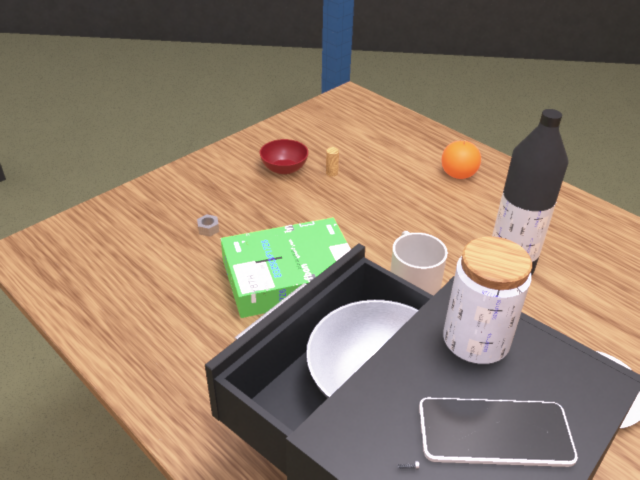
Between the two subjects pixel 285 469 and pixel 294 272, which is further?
pixel 294 272

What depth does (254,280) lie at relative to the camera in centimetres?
109.3

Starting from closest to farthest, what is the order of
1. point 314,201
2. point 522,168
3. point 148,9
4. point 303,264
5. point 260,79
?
point 522,168 → point 303,264 → point 314,201 → point 260,79 → point 148,9

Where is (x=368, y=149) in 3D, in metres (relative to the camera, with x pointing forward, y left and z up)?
(1.504, -0.110, 0.206)

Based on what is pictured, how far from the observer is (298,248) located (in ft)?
3.795

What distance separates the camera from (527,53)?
388.1 centimetres

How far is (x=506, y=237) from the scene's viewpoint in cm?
113.5

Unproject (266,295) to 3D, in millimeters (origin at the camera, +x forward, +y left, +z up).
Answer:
(1082, 88, -91)

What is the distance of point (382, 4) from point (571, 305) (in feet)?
9.842

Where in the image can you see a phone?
(496, 432)

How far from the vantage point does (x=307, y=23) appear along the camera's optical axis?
12.675 feet

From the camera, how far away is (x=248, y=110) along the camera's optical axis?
337.2cm

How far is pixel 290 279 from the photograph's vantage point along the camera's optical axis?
3.597 feet

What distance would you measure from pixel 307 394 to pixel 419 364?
0.558ft

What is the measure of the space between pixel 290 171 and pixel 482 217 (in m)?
0.406

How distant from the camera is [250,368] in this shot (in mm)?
786

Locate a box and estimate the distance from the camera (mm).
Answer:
(279, 261), 1130 mm

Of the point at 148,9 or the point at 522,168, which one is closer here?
the point at 522,168

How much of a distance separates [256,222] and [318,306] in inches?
18.58
